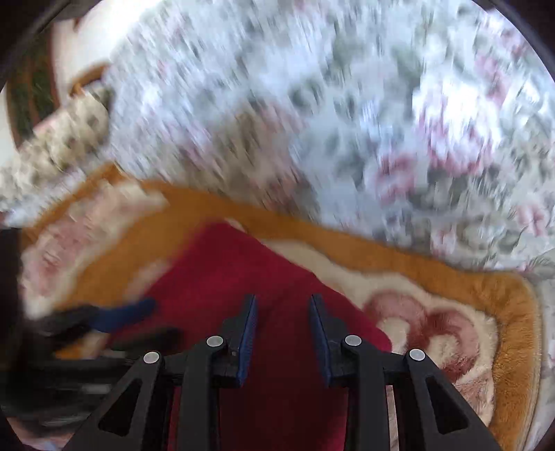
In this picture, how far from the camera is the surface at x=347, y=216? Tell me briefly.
Somewhere near 24.9 cm.
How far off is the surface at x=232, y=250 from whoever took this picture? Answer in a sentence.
I'd estimate 16.5 cm.
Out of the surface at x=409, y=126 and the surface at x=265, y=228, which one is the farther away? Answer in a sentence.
The surface at x=265, y=228 sits farther back.
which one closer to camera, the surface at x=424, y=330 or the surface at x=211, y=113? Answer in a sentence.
The nearer one is the surface at x=424, y=330.
